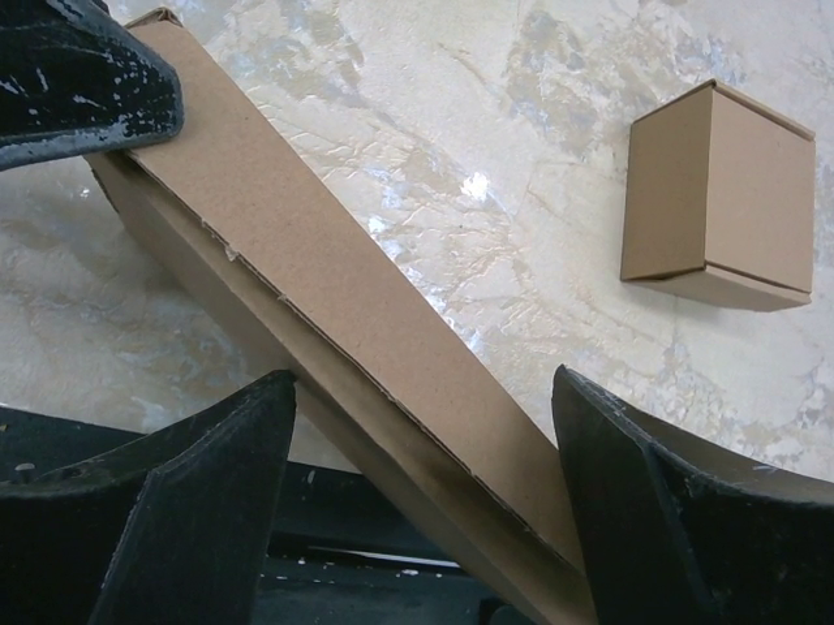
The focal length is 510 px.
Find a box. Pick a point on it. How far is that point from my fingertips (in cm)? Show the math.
Where the fingertips would meet: at (422, 382), depth ≈ 14.9 cm
Box: at (719, 195), depth ≈ 28.7 cm
Ahead = object depth − fingertip depth = 28.7 − 14.9 = 13.8 cm
Right of the fingertips ≈ 16.7 cm
Down from the fingertips ≈ -8.8 cm
Total distance = √(ahead² + right² + down²) = √(13.8² + 16.7² + (-8.8)²) = 23.4 cm
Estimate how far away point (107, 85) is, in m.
0.085
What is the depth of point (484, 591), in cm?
27.3
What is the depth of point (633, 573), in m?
0.091
